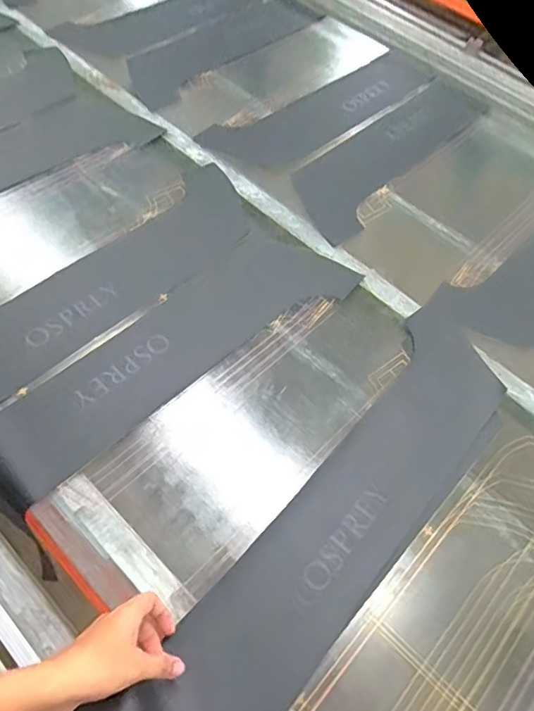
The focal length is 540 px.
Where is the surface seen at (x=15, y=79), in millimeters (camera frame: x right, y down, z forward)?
(-480, -529, 1042)

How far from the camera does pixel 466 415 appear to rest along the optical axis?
2.442 feet

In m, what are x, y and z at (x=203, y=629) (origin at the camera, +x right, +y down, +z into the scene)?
(-0.068, 0.294, 0.584)

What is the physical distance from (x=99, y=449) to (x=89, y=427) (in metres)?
0.032

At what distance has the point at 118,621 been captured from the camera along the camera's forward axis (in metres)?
0.501

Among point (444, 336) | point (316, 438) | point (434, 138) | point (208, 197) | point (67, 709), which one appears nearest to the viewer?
point (67, 709)

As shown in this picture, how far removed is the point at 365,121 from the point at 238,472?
29.26 inches

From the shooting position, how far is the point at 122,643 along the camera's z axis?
1.591 ft

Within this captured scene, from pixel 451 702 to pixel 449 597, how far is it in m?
0.103

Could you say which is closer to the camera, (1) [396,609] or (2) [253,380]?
(1) [396,609]

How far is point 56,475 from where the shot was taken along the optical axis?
0.685 m

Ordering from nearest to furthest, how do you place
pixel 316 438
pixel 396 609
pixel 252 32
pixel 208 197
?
pixel 396 609
pixel 316 438
pixel 208 197
pixel 252 32

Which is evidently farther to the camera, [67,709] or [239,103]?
[239,103]

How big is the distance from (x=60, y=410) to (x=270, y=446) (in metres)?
0.279

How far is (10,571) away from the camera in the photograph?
1.982 ft

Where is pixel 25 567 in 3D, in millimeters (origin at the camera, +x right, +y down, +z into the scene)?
(-272, 238, 613)

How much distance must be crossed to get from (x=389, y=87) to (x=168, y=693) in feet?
3.654

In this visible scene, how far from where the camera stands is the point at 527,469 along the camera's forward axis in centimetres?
71.5

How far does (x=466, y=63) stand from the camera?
1178mm

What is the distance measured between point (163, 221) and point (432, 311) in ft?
1.482

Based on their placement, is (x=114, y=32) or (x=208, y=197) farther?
(x=114, y=32)

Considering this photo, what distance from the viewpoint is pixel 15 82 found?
1033 millimetres

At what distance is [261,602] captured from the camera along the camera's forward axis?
606 mm
